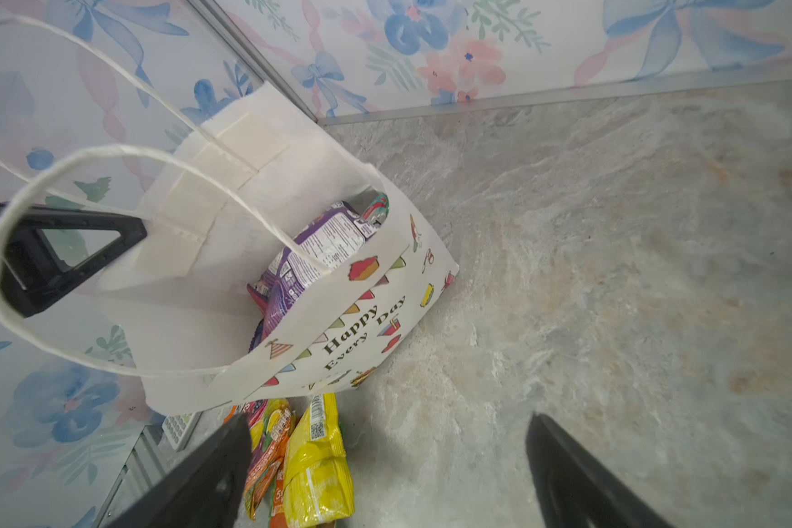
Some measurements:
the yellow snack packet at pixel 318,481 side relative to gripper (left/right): left
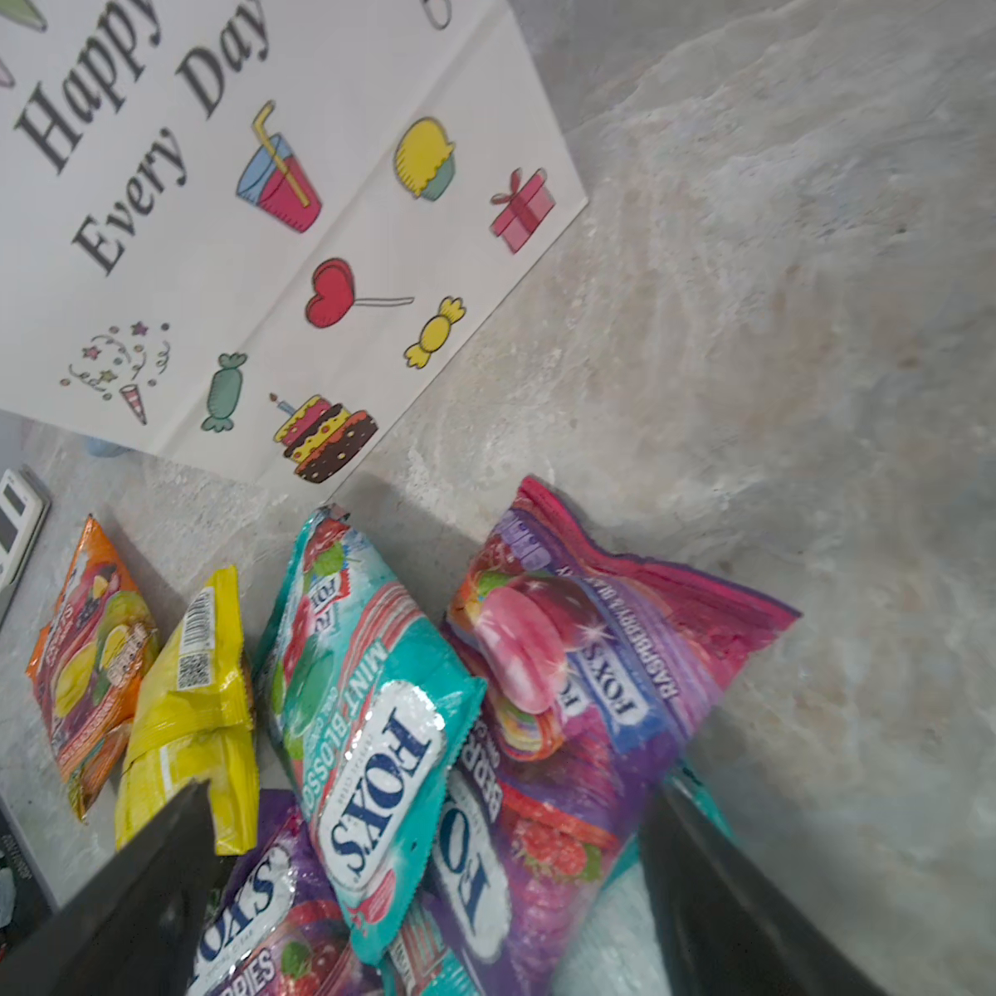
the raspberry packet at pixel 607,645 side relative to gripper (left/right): right
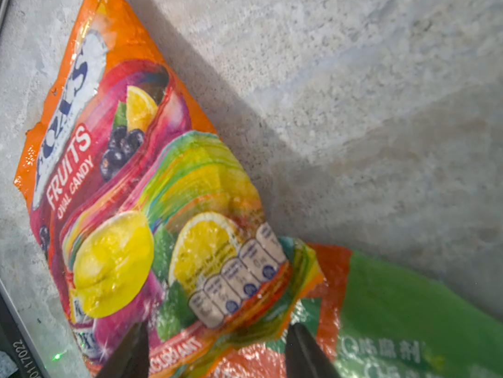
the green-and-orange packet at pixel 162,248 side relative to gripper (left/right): left
